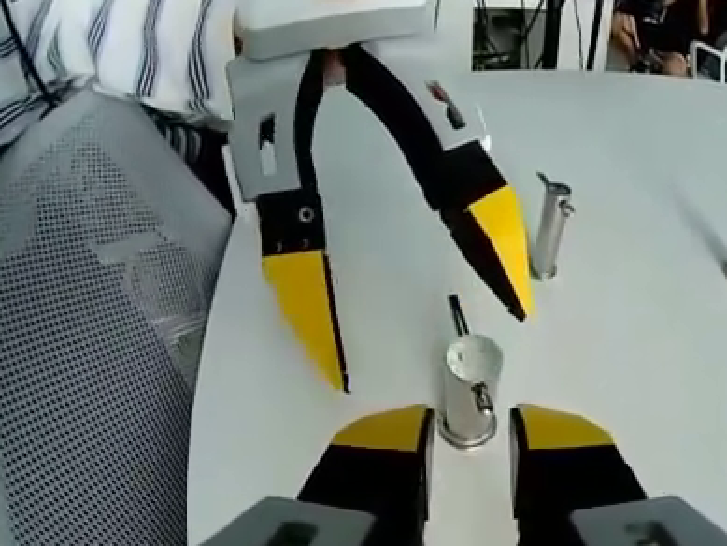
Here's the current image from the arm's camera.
Query: How much distance separates the camera from the surface at [120, 346]? Roughly is fine.
Result: about 20 centimetres
Query: What's the length of the vector from the surface at [120, 346] to the surface at [726, 230]? Roughly is fine.
Result: about 44 centimetres
Query: Determine whether the surface at [726, 230] or the surface at [285, 195] is closer to the camera.
Result: the surface at [285, 195]
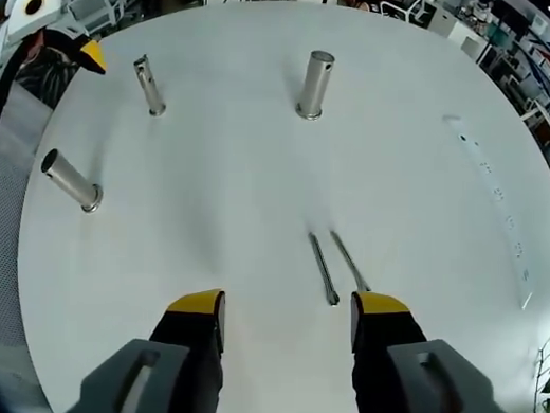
Query: How much distance separates the camera from the surface at [262, 18]? Roughly is fine.
Result: about 31 centimetres
Query: What's the length of the vector from the surface at [117, 227] to the surface at [221, 144]? Roughly is fine.
Result: about 11 centimetres
Query: Determine whether the surface at [117, 227] or the surface at [436, 53] is closer to the camera.
Result: the surface at [117, 227]
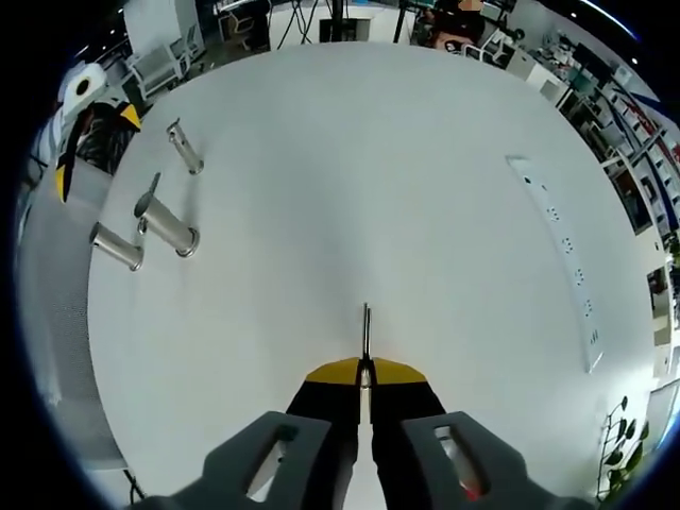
Query: How much distance separates the camera from the surface at [211, 401]? Roughly is fine.
Result: about 12 centimetres
Query: What's the length of the vector from the surface at [406, 101] to the surface at [364, 325]? Roughly is fine.
Result: about 27 centimetres
Query: Determine whether the surface at [364, 325] or the surface at [470, 266] is closer to the camera.
Result: the surface at [364, 325]
